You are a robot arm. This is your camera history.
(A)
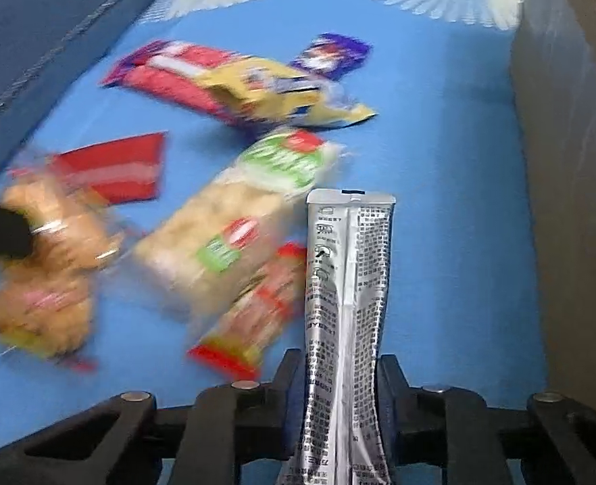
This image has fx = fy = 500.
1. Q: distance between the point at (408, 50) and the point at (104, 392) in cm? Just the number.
30.5
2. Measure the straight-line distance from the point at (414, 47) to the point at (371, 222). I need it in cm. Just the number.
24.0
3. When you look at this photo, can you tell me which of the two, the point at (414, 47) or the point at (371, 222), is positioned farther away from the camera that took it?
point at (414, 47)
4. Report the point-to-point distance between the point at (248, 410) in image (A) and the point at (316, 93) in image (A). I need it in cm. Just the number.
20.2
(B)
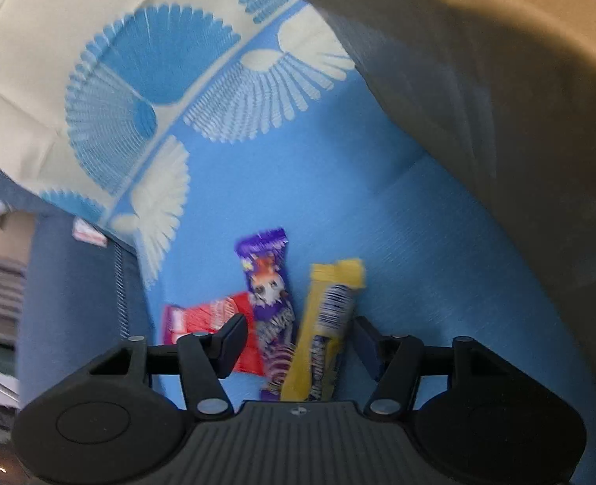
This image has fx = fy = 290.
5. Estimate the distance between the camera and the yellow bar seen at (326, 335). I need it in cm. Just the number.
14.4
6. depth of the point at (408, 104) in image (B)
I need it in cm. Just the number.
12.5
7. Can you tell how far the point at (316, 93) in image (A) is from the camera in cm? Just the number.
26.2
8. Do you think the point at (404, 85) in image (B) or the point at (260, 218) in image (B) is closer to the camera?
point at (404, 85) in image (B)
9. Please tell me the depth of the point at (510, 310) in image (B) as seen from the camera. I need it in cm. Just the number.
11.5
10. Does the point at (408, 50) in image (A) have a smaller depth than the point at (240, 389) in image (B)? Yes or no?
no
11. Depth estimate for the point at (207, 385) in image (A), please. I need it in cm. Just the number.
18.6
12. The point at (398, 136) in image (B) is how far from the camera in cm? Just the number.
17.8
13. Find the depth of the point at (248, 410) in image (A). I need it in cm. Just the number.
9.6
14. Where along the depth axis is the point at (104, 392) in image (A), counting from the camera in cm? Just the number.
18.6
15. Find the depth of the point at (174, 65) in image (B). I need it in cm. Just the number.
28.3
